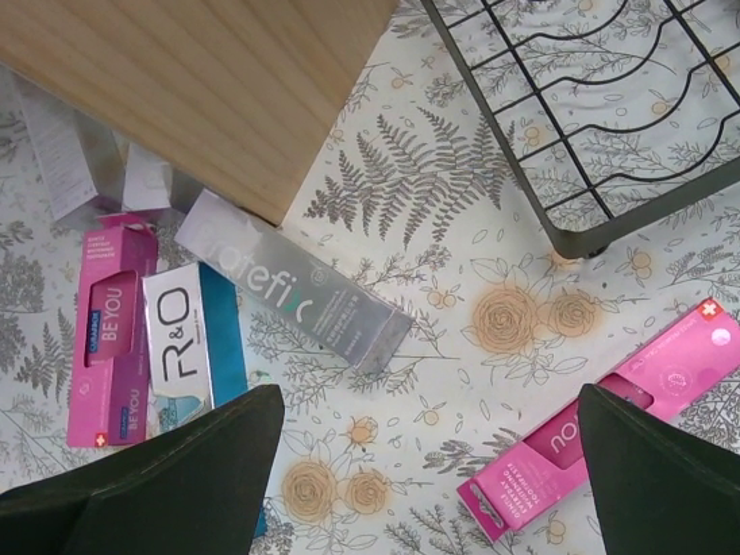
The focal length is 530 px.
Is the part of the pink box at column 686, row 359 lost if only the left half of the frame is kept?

yes

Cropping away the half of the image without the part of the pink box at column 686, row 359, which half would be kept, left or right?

right

